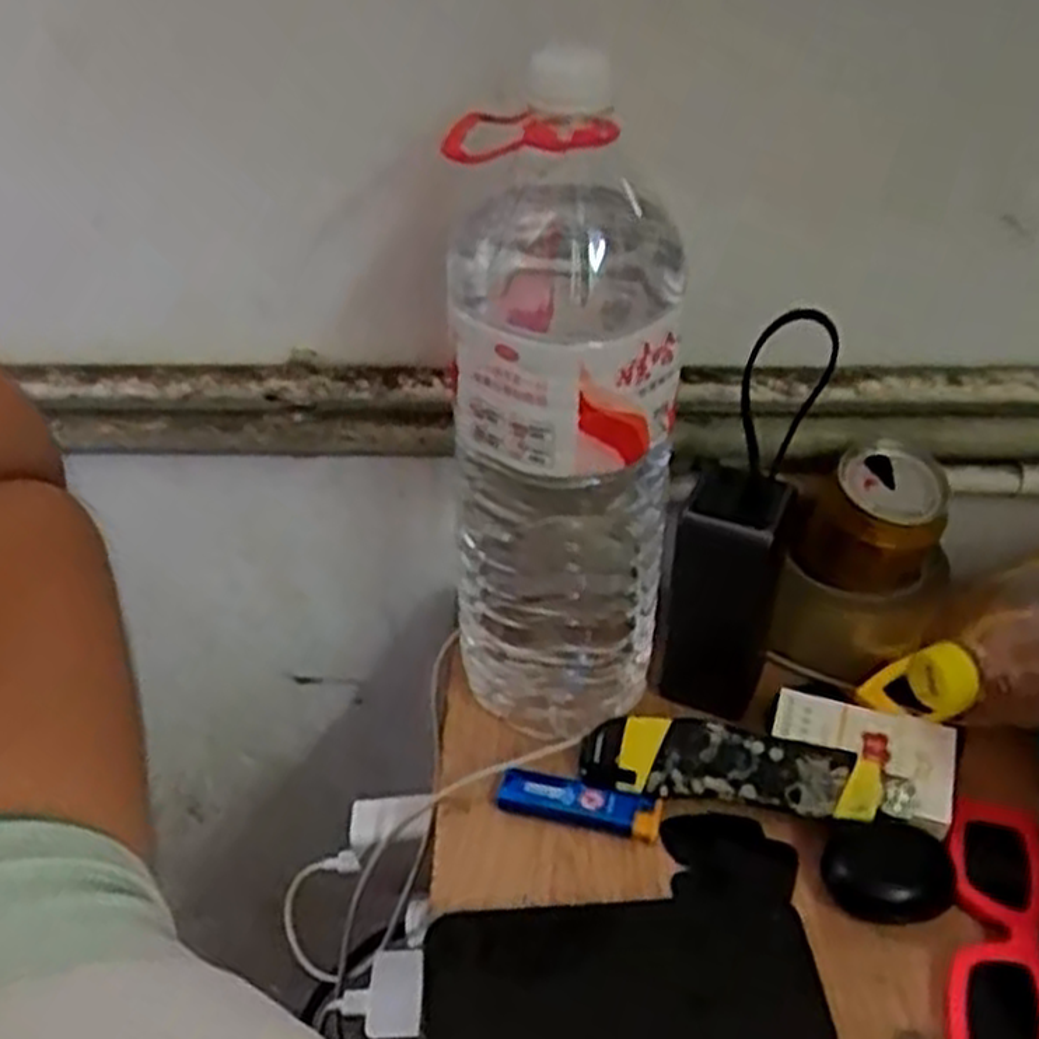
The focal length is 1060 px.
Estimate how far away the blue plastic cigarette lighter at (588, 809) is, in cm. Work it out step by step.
Edges: (496, 787), (660, 822)
Physical size ≈ 8.2 cm
Apparent size = sqrt((660 - 496)^2 + (822 - 787)^2) = 168 px
Depth = focal length * physical size / apparent size = 1060 * 8.2 / 168 = 51.7 cm
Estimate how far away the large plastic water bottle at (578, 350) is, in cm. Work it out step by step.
Edges: (560, 44), (578, 736)
Physical size ≈ 32.7 cm
Apparent size = sqrt((578 - 560)^2 + (736 - 44)^2) = 692 px
Depth = focal length * physical size / apparent size = 1060 * 32.7 / 692 = 50.1 cm
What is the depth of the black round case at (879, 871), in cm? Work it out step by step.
Edges: (820, 869), (952, 870)
Physical size ≈ 6.1 cm
Apparent size = sqrt((952 - 820)^2 + (870 - 869)^2) = 132 px
Depth = focal length * physical size / apparent size = 1060 * 6.1 / 132 = 49.0 cm
